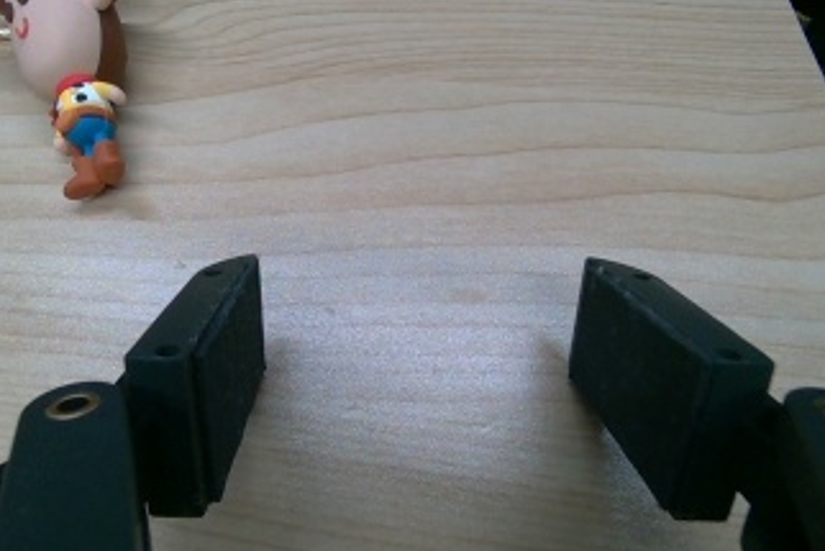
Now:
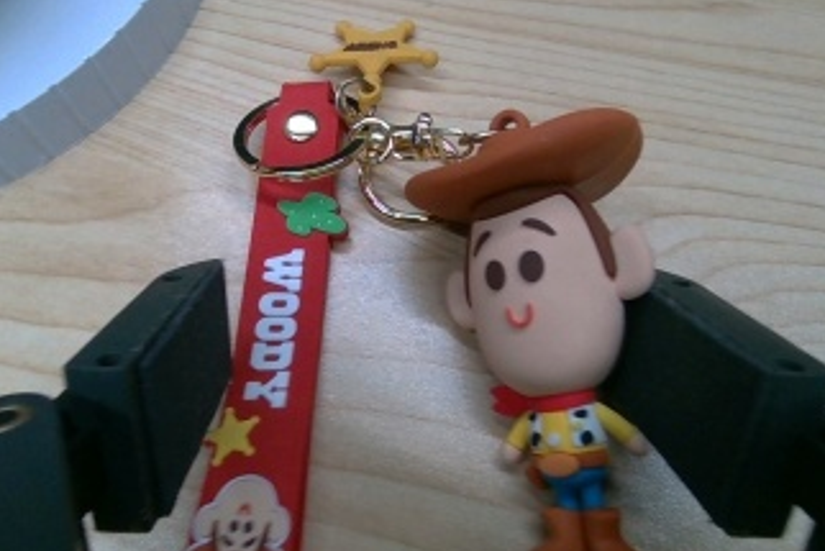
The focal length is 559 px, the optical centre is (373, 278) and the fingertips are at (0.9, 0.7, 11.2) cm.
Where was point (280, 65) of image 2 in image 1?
out of view
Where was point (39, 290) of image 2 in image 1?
out of view
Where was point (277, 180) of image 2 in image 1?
out of view
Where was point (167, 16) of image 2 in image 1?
out of view
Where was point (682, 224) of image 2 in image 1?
[205, 8]
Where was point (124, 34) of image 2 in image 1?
out of view
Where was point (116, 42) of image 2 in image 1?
out of view
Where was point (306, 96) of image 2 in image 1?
out of view
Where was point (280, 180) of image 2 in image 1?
out of view
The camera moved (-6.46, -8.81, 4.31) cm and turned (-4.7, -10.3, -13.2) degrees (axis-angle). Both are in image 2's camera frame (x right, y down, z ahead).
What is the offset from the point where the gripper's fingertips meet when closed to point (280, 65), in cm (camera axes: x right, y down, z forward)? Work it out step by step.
Match in image 1: out of view, so can't triangulate
Depth by eye ≈ 14.2 cm
Right of the camera = (x - centre x) · depth / focal length = (280 - 373) · 14.2 / 559 = -2.4 cm
Down from the camera = (y - centre y) · depth / focal length = (65 - 278) · 14.2 / 559 = -5.4 cm
From the fingertips = (right, down, depth) - fingertips = (-2.4, -5.4, 14.2) - (0.9, 0.7, 11.2) = (-3.3, -6.1, 3.0) cm
Would closing now pinch that exact spot? no
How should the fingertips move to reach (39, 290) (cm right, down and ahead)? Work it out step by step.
Match in image 1: out of view, so can't triangulate
Depth by eye ≈ 11.8 cm
Right of the camera = (x - centre x) · depth / focal length = (39 - 373) · 11.8 / 559 = -7.1 cm
Down from the camera = (y - centre y) · depth / focal length = (290 - 278) · 11.8 / 559 = 0.3 cm
From the fingertips = (right, down, depth) - fingertips = (-7.1, 0.3, 11.8) - (0.9, 0.7, 11.2) = (-8.0, -0.4, 0.6) cm
Would closing now pinch that exact spot? no
